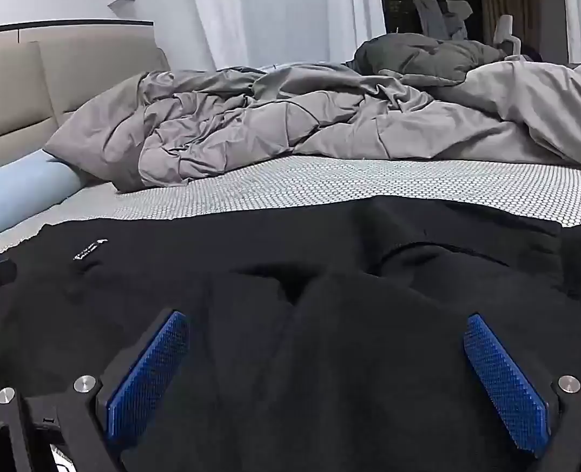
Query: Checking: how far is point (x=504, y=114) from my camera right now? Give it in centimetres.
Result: 53.3
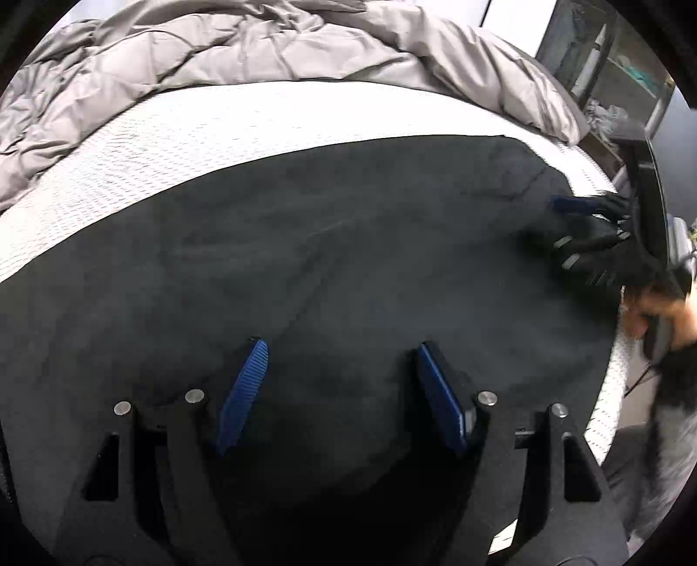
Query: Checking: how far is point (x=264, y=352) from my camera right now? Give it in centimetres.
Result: 12.1
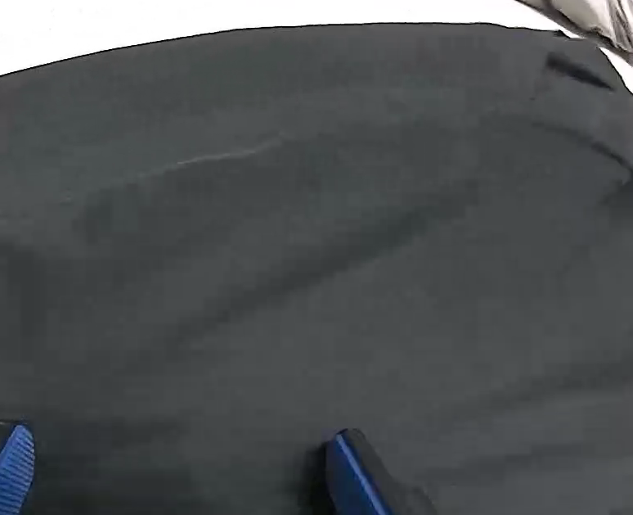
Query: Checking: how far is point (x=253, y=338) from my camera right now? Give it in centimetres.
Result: 14.1
